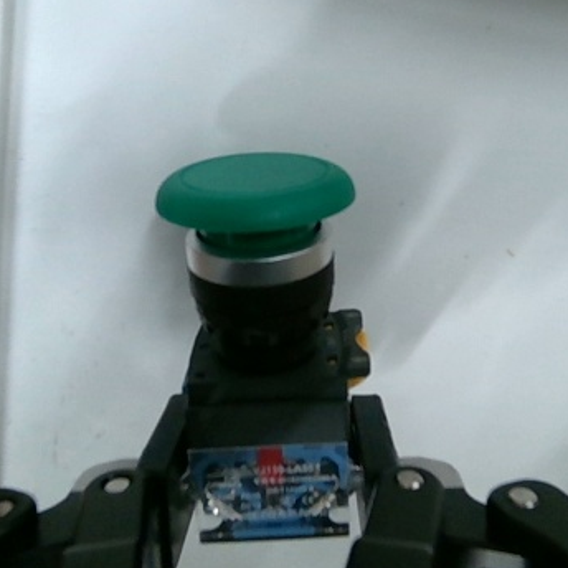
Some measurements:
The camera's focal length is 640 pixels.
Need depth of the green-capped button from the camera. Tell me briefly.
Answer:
The z-distance from the camera to the green-capped button is 4.9 inches.
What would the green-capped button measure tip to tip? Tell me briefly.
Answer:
The estimate for the length of the green-capped button is 1.6 inches.
